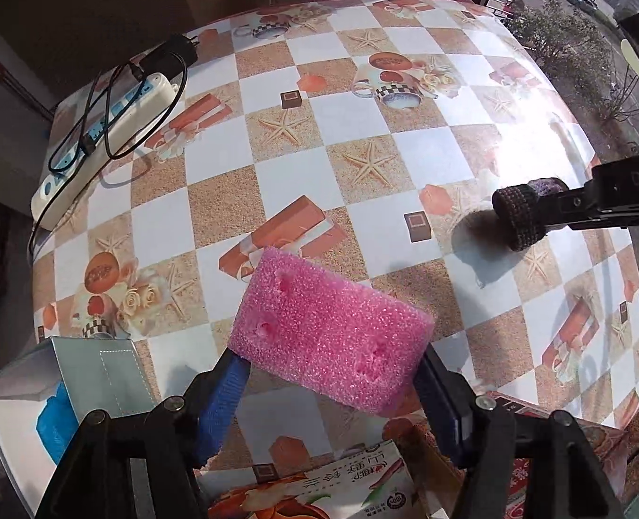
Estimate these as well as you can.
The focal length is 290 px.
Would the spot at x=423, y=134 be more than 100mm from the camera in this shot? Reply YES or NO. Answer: YES
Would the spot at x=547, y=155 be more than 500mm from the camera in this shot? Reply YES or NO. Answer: NO
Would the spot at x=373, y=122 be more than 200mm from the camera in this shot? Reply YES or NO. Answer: YES
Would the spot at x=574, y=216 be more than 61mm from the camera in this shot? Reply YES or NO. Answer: YES
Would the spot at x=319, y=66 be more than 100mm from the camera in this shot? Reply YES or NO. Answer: YES
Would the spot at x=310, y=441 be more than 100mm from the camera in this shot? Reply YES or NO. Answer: YES
